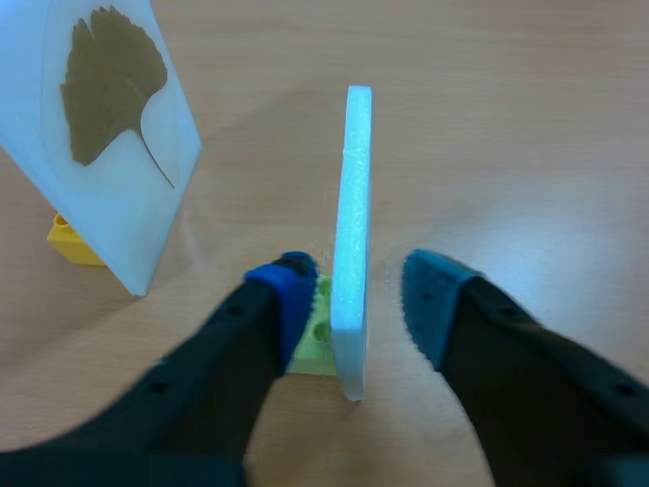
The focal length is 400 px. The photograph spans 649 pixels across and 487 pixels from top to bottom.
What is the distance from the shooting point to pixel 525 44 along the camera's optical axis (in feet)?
0.838

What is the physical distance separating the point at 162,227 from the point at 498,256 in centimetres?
14.5

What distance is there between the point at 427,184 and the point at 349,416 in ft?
0.371

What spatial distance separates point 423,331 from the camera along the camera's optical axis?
0.435 feet

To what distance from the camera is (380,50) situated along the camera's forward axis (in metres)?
0.252

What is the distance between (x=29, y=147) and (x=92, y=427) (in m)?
0.078

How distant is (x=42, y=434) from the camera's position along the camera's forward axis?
0.135 metres

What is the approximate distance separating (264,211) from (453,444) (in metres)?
0.122

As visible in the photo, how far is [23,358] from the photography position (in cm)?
14.9

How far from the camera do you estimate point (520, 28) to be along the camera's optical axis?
10.42 inches

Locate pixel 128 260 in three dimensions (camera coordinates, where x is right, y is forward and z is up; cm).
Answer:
(-7.5, 14.9, -0.3)

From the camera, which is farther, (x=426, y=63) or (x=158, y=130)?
(x=426, y=63)

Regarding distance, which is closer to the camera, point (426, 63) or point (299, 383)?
point (299, 383)

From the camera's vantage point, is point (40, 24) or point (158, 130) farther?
point (158, 130)

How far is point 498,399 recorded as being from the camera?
0.320 feet

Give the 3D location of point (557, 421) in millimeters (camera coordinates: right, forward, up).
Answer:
(46, 80, -34)

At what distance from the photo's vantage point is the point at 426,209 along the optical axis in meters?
0.185
